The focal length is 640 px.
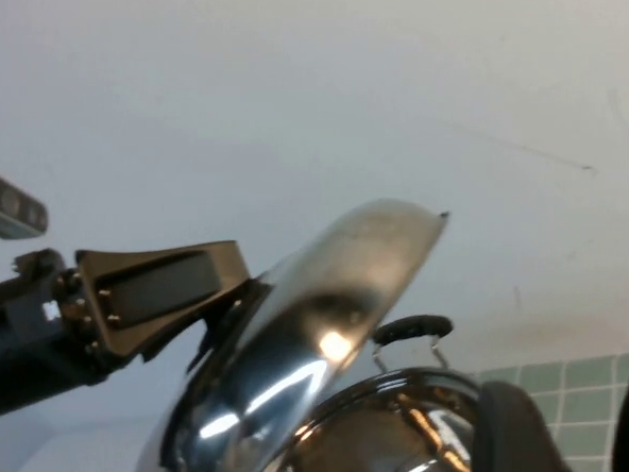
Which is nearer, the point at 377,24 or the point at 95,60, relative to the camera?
the point at 377,24

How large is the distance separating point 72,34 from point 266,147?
0.727 feet

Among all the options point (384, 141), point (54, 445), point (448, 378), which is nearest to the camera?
point (448, 378)

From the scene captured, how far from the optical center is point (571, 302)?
1.988ft

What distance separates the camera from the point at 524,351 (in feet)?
2.170

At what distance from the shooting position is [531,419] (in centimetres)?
9.9

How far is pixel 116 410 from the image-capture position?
3.476 ft

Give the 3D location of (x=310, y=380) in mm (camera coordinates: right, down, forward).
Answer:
(-1, 54, 239)

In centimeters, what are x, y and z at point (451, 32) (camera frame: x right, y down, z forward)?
(10.5, -15.7, 50.5)

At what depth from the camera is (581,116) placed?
19.80 inches

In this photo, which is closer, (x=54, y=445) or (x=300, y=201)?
(x=300, y=201)

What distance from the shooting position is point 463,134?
21.56 inches

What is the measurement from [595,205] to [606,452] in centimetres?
20.4

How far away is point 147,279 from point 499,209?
1.214 feet

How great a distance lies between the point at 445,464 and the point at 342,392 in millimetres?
106

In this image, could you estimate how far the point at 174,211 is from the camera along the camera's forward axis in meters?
0.730

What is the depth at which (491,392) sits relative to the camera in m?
0.109
